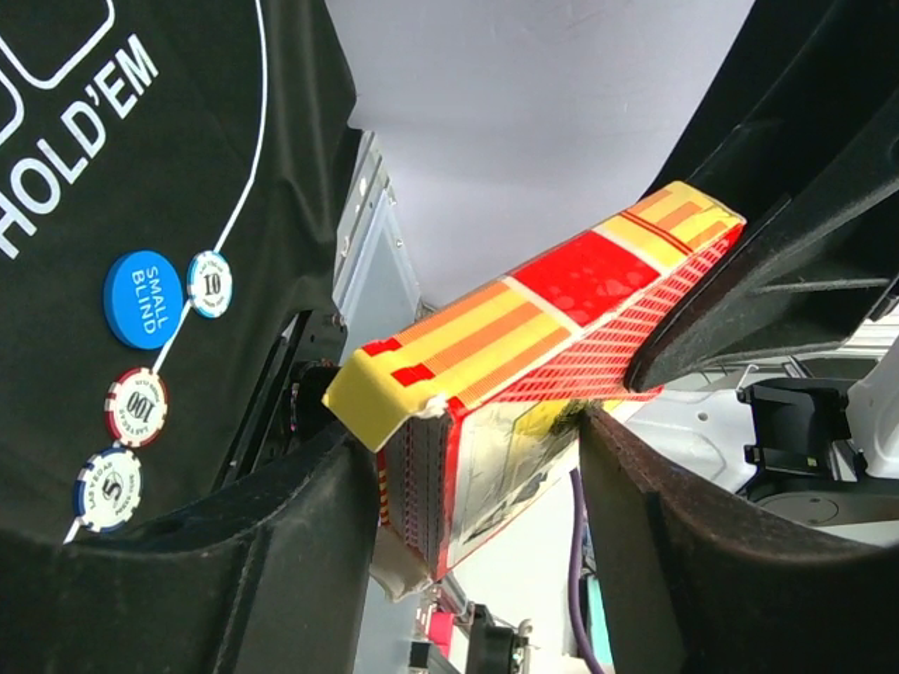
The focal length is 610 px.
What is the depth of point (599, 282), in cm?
12.0
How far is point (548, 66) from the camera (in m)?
0.53
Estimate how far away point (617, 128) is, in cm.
57.3
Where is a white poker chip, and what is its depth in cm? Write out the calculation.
Location: (135, 400)
Edges: (131, 370), (141, 445)
Size in the image = √((141 - 131)² + (445 - 370)²) = 76 px
Actual size ≈ 3.9 cm
Depth = focal length · actual size / size in the image = 610 · 3.9 / 76 = 31.3 cm
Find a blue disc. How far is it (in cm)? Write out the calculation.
Location: (143, 288)
Edges: (143, 250), (143, 348)
Size in the image = 348 - 250 = 98 px
Actual size ≈ 5.0 cm
Depth = focal length · actual size / size in the image = 610 · 5.0 / 98 = 31.1 cm
